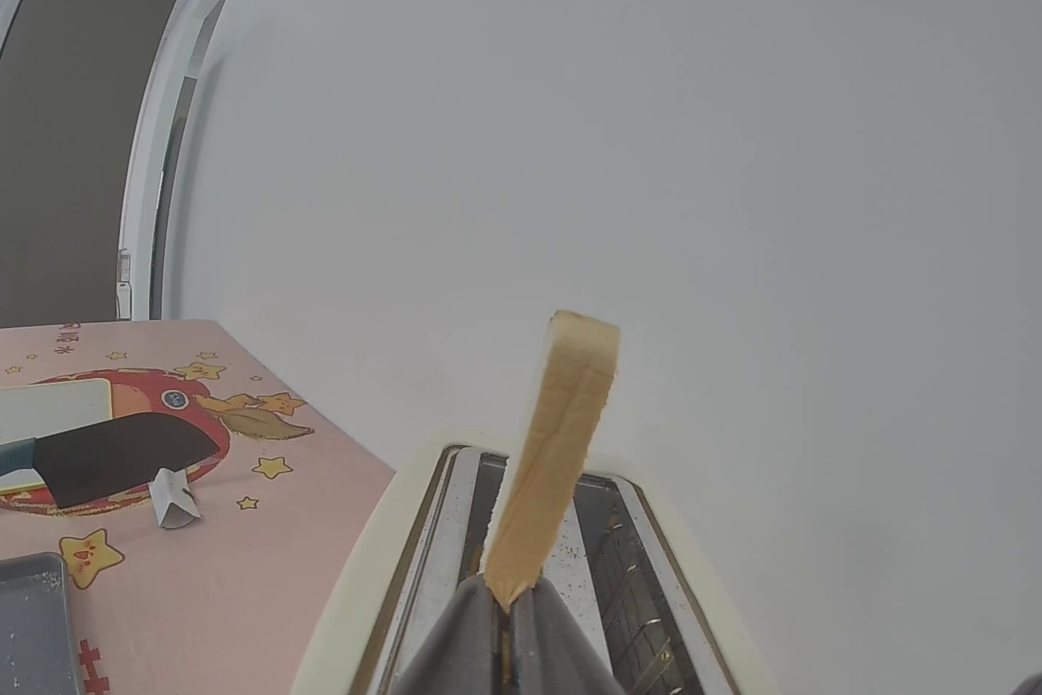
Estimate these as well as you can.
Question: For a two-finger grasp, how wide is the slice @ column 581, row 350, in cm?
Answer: 1.3 centimeters

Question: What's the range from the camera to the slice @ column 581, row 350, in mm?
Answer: 64 millimeters

